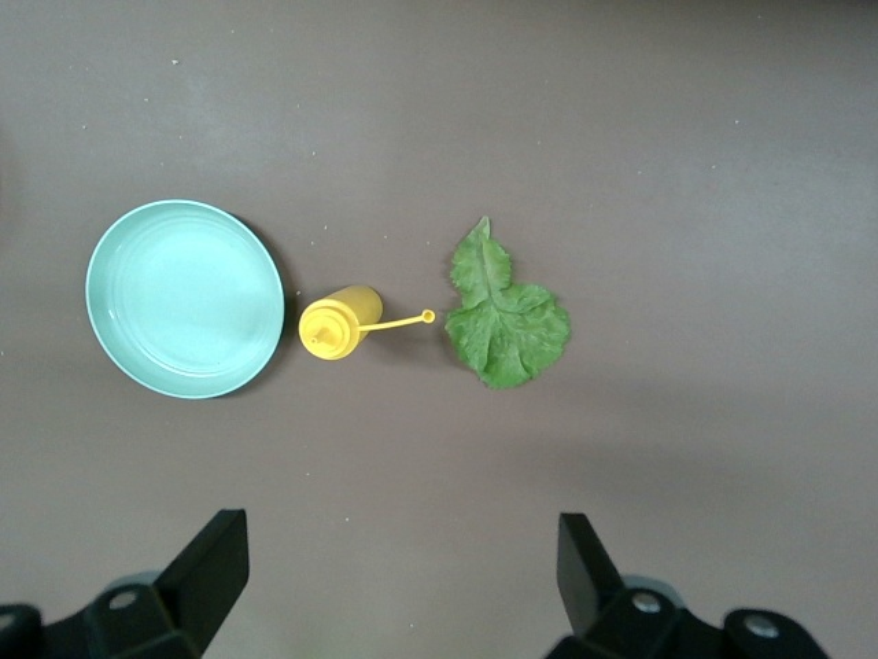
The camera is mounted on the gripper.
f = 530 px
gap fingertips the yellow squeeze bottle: 9.8 in
